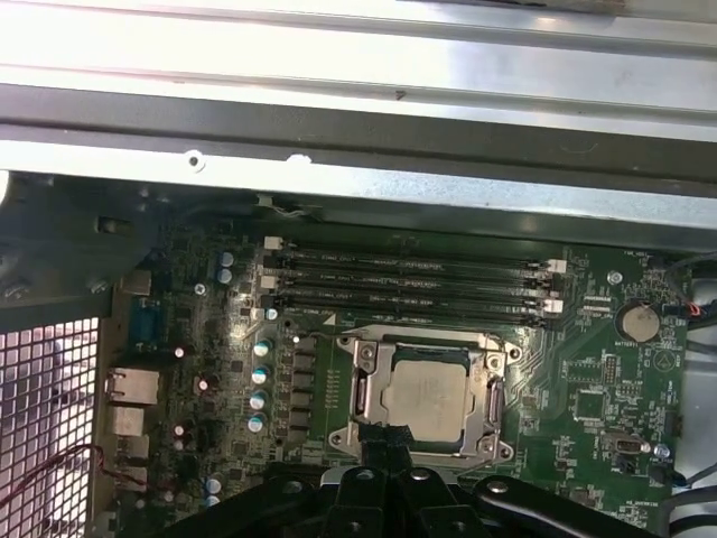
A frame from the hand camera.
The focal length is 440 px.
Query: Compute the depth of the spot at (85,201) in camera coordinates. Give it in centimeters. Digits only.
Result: 14.5
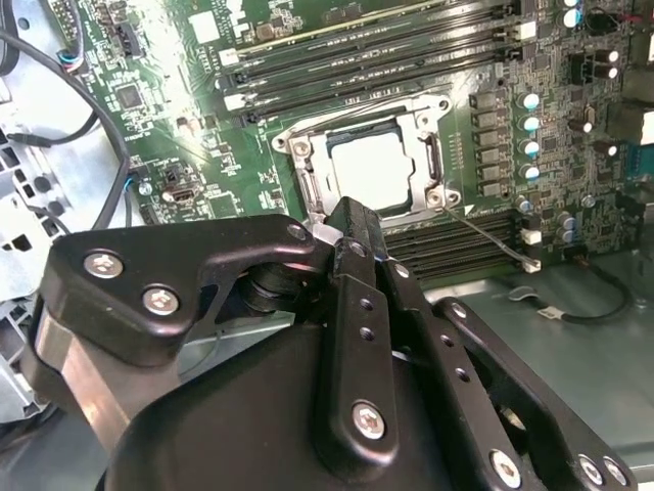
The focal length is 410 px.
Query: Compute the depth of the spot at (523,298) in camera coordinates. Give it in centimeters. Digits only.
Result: 25.6
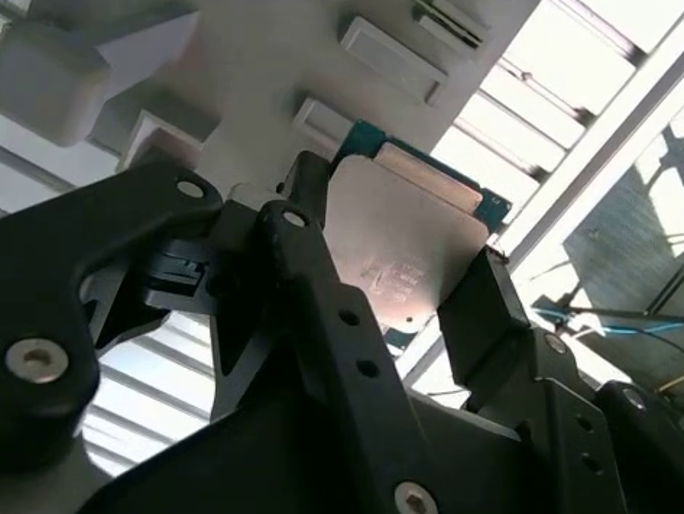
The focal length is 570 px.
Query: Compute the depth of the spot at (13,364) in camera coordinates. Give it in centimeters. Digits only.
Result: 6.0
